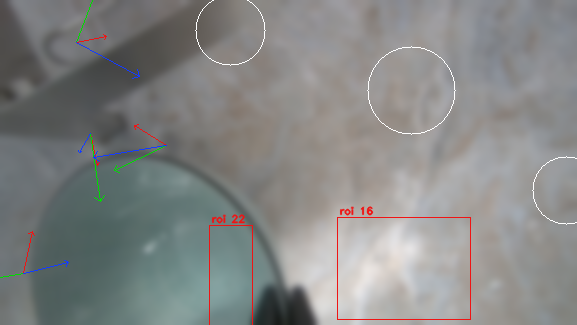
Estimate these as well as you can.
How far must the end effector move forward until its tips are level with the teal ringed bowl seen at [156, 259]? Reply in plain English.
1.4 in ahead.
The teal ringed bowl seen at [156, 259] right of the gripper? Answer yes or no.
no
